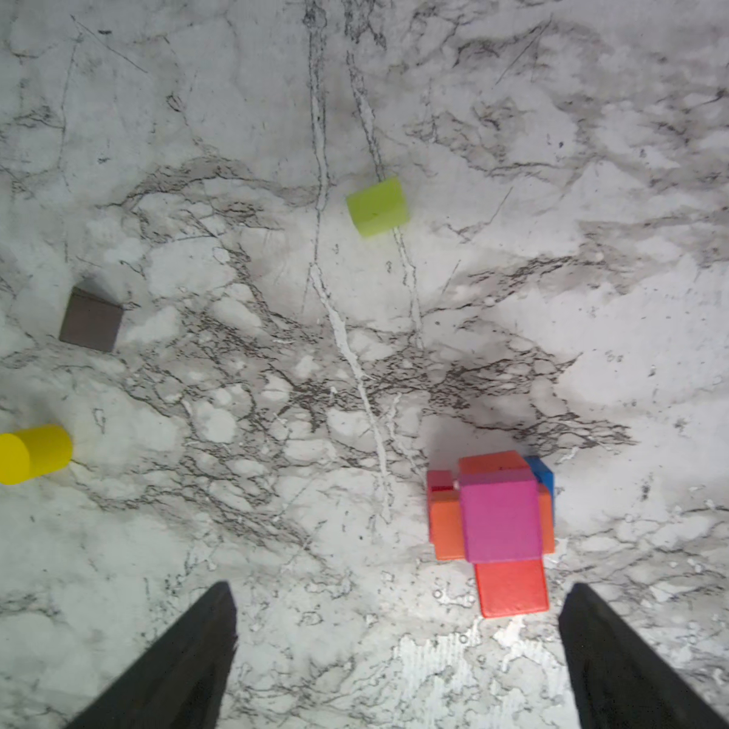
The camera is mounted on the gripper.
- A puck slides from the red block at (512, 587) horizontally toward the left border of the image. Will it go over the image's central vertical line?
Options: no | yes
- yes
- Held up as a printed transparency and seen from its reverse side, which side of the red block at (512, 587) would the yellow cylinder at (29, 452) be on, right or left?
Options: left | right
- right
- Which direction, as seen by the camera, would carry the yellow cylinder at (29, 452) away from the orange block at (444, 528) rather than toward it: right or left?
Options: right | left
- left
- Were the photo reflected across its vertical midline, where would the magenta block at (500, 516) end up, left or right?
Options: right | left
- left
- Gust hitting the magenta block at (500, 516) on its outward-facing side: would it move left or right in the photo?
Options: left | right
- left
